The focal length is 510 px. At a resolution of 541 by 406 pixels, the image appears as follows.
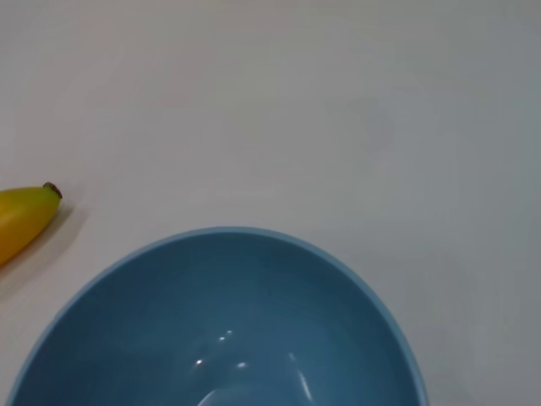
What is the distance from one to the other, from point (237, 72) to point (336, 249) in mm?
170

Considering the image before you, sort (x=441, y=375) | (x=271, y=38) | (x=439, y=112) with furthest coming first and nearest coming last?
(x=271, y=38)
(x=439, y=112)
(x=441, y=375)

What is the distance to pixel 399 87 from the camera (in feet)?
1.142

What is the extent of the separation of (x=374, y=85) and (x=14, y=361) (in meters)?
0.280

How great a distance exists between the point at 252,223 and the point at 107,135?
0.139m

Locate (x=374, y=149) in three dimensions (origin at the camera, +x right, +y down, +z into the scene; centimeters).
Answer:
(6.2, -3.5, 32.2)

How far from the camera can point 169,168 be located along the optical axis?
34.4 cm

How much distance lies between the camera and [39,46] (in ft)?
1.470

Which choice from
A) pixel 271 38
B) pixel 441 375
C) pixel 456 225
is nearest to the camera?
pixel 441 375

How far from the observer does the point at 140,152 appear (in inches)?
14.06

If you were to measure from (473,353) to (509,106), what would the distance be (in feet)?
0.530

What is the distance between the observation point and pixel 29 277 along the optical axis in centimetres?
31.6

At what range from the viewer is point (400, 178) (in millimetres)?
307

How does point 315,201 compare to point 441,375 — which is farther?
point 315,201

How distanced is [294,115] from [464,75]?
115 mm

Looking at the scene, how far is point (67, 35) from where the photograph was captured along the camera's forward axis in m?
0.450

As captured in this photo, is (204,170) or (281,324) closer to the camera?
(281,324)

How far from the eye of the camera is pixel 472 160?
30.5cm

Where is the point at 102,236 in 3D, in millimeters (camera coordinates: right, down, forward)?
(-109, 20, 323)

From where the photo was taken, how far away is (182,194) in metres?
0.330

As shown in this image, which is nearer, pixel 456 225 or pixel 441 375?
pixel 441 375

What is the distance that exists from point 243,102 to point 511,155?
0.179 meters

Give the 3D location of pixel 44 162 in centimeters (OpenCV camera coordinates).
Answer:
(-16.5, -2.9, 36.9)
